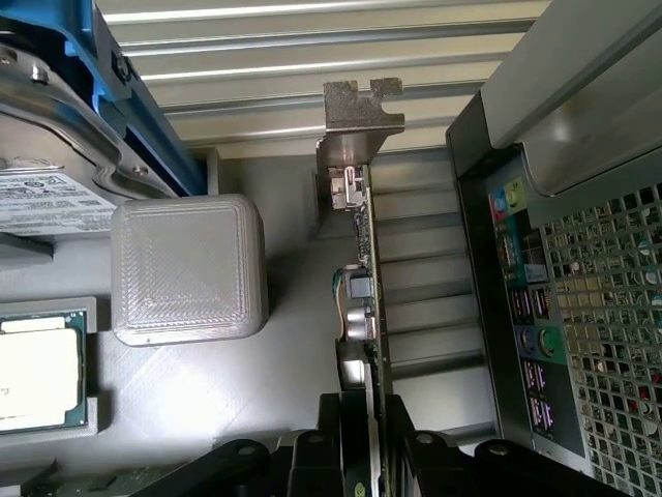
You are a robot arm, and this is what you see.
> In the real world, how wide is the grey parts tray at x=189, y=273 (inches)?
1.2
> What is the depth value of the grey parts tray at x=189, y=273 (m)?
0.078
